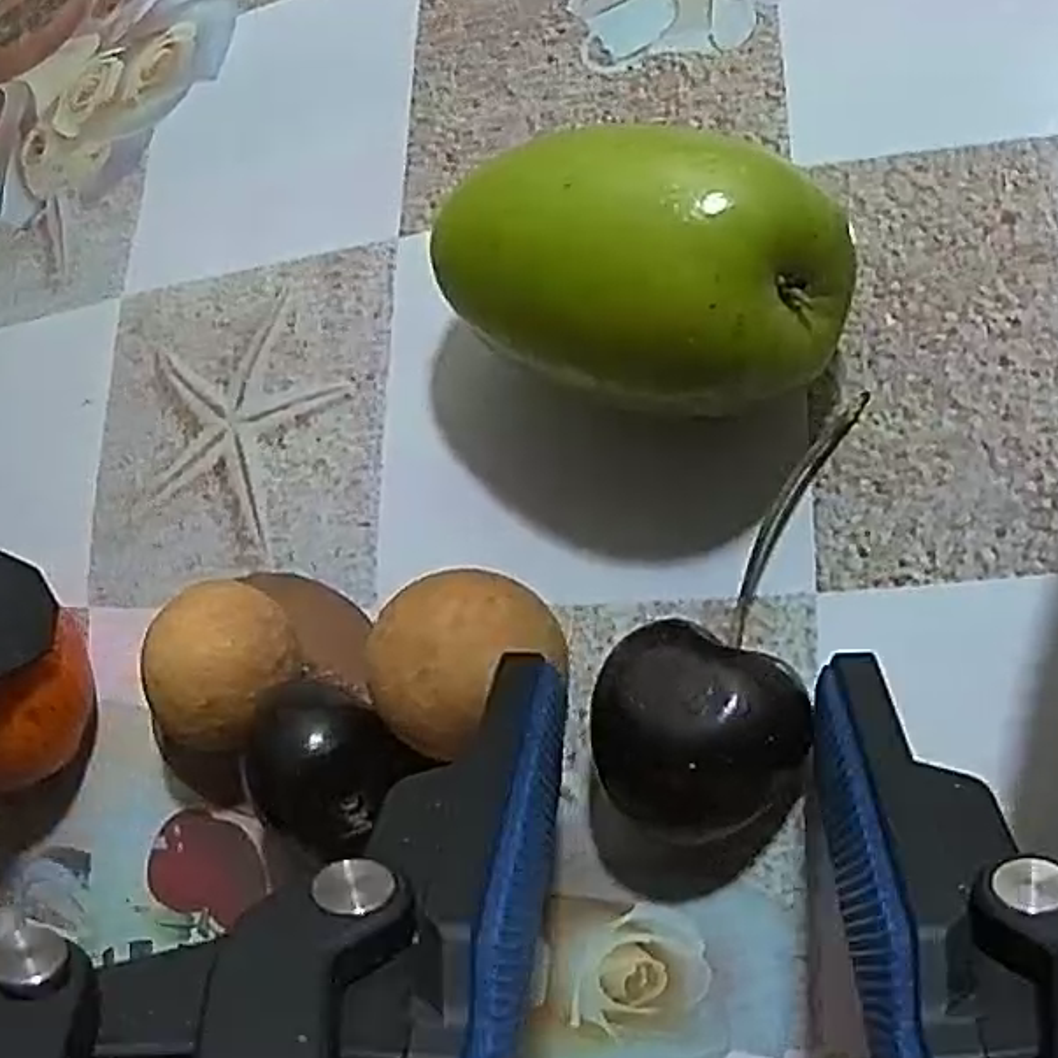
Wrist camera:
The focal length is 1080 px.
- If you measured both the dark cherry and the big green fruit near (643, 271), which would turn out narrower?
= dark cherry
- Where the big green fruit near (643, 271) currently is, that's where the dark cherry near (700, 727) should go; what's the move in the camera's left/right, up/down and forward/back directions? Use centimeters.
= left: 0.7; up: 5.3; forward: 0.1
